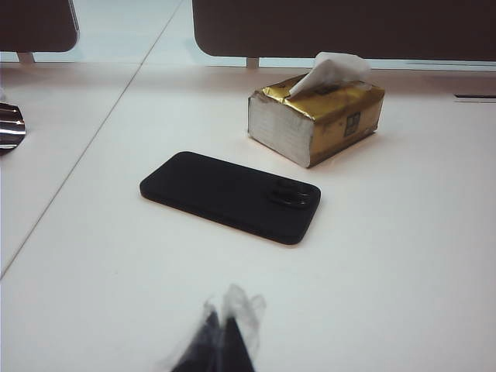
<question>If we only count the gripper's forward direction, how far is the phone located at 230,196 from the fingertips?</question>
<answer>8.4 in</answer>
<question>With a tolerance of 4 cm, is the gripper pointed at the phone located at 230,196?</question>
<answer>No</answer>
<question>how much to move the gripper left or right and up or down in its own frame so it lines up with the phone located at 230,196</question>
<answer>0.6 in left, 3.3 in down</answer>
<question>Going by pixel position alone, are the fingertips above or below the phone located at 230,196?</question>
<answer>Below</answer>
